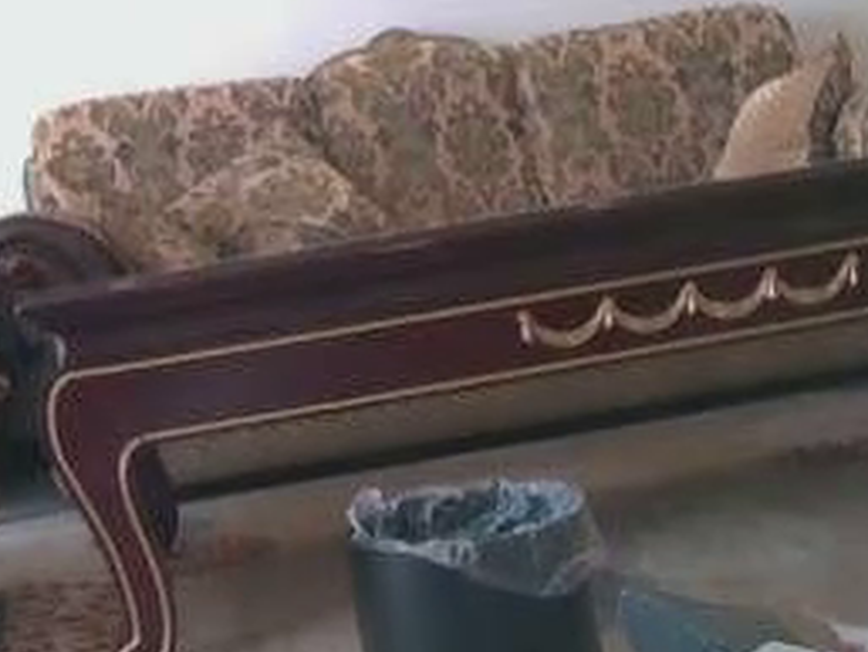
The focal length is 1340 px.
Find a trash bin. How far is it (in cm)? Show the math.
Position in the image: (481, 633)
Endpoints: (354, 609), (594, 601)
Apparent size = √((594 - 354)² + (609 - 601)²) = 240 px
Physical size ≈ 20.5 cm
Depth = focal length × physical size / apparent size = 1340 × 20.5 / 240 = 114.5 cm
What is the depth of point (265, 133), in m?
3.42
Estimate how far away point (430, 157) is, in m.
3.45
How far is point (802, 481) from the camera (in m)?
2.17
